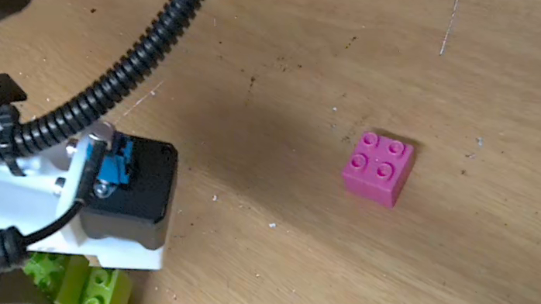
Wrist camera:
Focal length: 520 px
Q1. Suppose the picture is shown in a mirror. Does the pink brick at <377, 169> then appear on the right?
A1. No

Q2. Which half of the photo could be discarded by mistake without losing the pink brick at <377, 169>, left or right?
A2. Left

